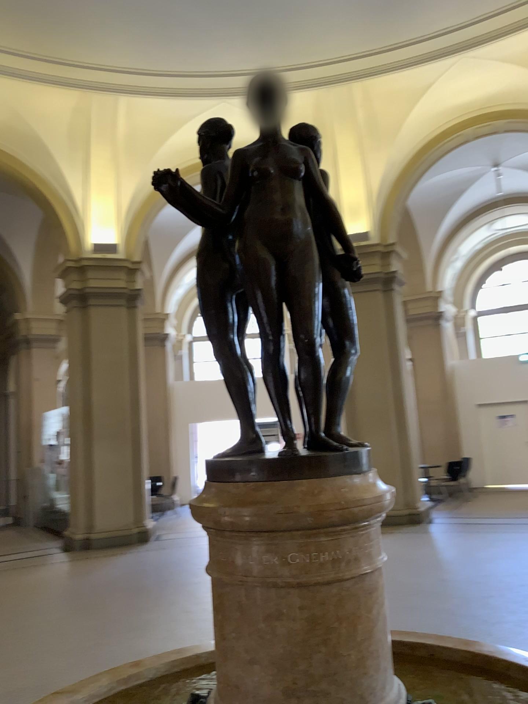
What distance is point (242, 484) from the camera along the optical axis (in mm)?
1377

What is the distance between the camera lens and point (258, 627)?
1.33 m

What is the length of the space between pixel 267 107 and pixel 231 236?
34 centimetres

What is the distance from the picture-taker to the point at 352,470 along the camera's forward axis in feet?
4.59

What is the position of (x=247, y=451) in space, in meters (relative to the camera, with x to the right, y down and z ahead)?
(-0.04, 0.26, 1.50)

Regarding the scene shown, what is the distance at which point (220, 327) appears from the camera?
161 cm

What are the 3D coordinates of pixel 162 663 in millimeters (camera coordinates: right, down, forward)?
(-385, 1170, 2199)

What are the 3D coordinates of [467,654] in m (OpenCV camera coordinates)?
(0.72, 1.08, 2.08)

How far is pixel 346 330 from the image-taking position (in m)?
1.71

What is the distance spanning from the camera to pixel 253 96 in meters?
1.47

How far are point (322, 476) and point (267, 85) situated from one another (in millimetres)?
981

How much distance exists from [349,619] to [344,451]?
375 mm

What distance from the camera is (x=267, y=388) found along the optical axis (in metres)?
1.48

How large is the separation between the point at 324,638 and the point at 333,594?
94 millimetres

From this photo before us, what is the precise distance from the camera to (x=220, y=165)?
1.63 metres

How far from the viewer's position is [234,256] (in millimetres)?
1616

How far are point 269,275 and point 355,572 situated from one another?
729 mm
